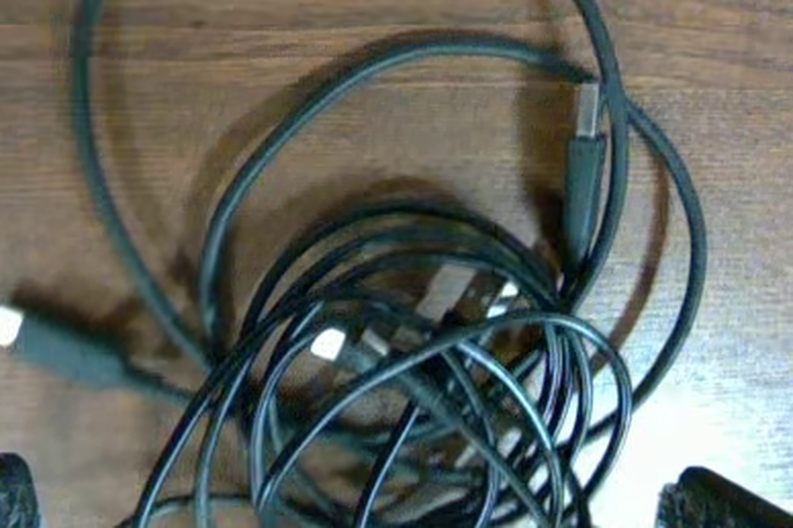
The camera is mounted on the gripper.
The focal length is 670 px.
(1) Poking the darker plug at (585, 138) so it moves toward the image's vertical centre line: right or left side?
Solution: right
(2) If a wiper moved rightward across the whole photo, which would it pass later, the white-tipped plug at (13, 326) or the darker plug at (585, 138)?
Solution: the darker plug
(3) If you crop this photo from the top edge downward, is the darker plug at (585, 138) the last of the two to be cut away, compared with the white-tipped plug at (13, 326)?
Solution: no
